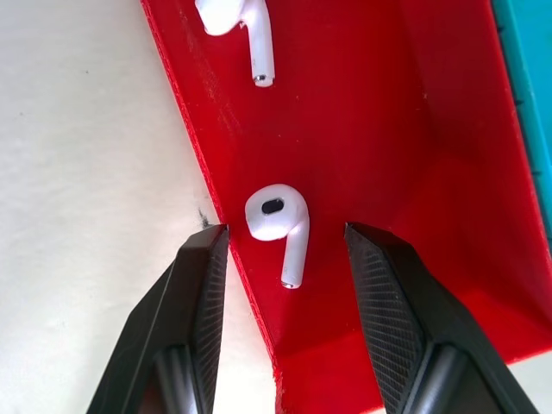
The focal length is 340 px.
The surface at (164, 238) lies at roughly 12.5 centimetres from the camera.
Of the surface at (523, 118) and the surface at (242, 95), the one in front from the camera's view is the surface at (523, 118).
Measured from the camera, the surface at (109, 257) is 12.7 centimetres away.
